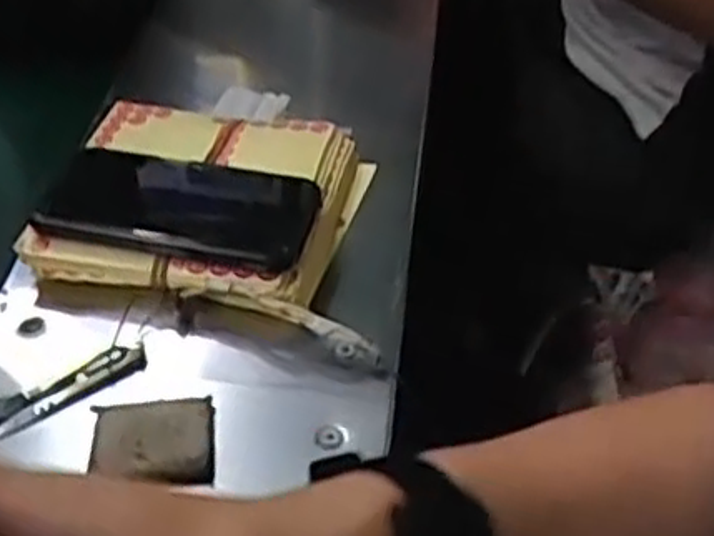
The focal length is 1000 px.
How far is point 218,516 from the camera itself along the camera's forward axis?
29.8 centimetres

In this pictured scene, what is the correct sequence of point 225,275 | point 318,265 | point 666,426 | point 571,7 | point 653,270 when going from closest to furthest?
point 666,426, point 225,275, point 318,265, point 571,7, point 653,270

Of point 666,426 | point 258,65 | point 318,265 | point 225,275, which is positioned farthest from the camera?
point 258,65

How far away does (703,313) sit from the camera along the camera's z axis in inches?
49.45

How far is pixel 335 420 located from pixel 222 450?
0.200ft

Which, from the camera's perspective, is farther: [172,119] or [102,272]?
[172,119]

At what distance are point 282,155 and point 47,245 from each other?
0.526 ft

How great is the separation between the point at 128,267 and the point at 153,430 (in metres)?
0.115

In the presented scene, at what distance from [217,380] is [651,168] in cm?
66.9

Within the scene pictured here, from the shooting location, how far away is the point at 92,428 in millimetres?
511

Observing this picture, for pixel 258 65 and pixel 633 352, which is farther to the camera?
pixel 258 65

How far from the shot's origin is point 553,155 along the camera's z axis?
1.037 metres

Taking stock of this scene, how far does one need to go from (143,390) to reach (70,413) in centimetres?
4.0

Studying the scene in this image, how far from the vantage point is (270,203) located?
628 millimetres

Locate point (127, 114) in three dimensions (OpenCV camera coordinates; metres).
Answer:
(-0.157, -0.105, 0.679)

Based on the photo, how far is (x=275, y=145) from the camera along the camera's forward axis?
2.176 feet

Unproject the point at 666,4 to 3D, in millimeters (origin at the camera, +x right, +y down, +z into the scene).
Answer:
(266, -227, 870)

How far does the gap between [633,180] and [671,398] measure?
2.286 feet

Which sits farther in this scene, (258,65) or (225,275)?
(258,65)

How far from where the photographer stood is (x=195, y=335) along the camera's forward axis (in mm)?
588

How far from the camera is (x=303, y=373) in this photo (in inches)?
21.94

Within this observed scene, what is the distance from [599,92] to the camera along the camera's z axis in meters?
1.005

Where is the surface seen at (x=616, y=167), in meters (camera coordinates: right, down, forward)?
(0.271, -0.105, 1.054)
